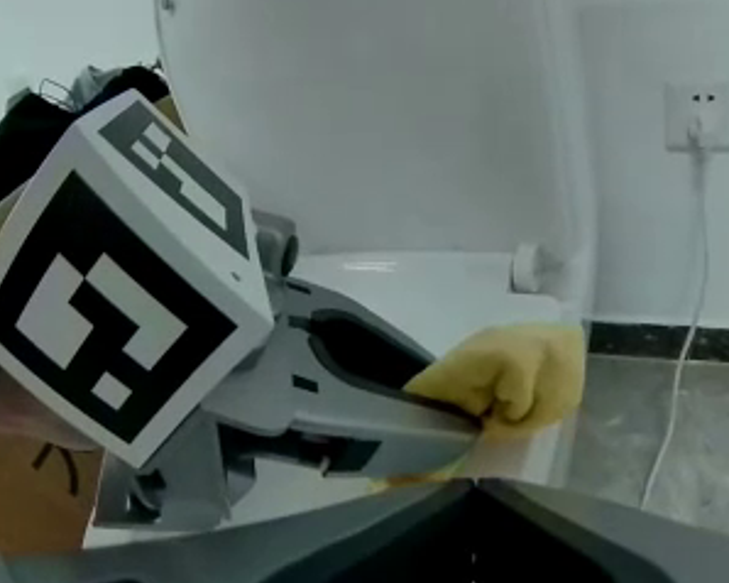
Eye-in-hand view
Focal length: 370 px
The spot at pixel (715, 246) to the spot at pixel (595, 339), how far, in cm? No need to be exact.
Approx. 27 centimetres
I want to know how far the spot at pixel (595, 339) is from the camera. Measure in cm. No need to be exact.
Approx. 57 centimetres
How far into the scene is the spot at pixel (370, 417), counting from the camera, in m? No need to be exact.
Approx. 0.13 metres
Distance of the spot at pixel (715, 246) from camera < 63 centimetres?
Yes
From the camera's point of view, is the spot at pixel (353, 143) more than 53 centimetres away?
No
